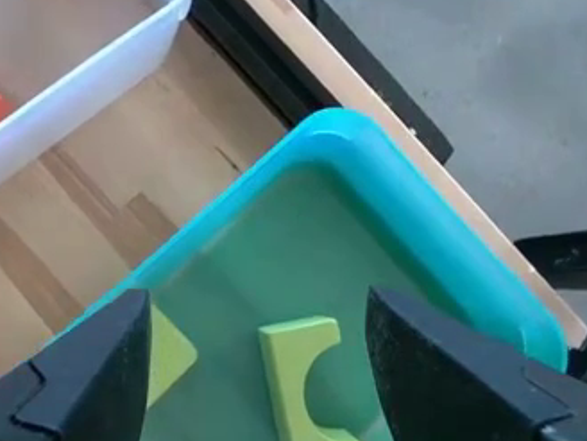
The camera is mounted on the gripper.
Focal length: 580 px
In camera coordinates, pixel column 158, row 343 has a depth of 223 millimeters.
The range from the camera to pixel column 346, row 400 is 268 millimeters.
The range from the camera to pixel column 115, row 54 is 208 millimeters.
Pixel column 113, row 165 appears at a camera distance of 262 millimeters.
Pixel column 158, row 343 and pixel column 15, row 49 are 156 millimeters apart.
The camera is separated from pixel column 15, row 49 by 257 millimeters.
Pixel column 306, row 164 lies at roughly 270 millimeters from the camera.
